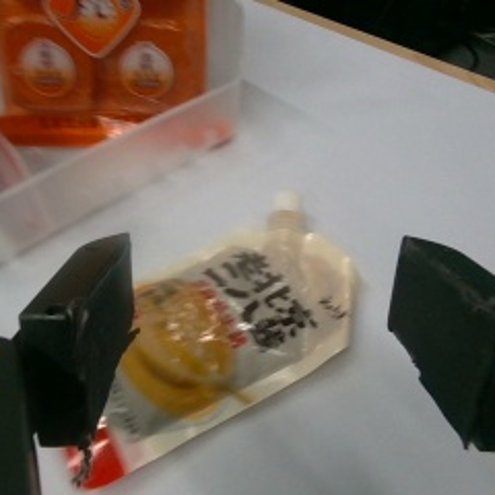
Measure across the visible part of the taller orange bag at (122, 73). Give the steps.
True size ≈ 14.2 cm
Edge pixels: (1, 73), (205, 73)
Apparent size = 205 - 1 = 204 px
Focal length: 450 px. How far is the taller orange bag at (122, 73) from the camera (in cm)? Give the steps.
Depth = focal length * true size / apparent size = 450 * 14.2 / 204 = 31.3 cm
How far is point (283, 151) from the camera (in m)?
0.32
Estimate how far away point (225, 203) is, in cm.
29.0
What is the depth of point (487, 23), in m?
1.63
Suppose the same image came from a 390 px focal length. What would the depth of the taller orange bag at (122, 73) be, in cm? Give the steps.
Depth = focal length * true size / apparent size = 390 * 14.2 / 204 = 27.1 cm
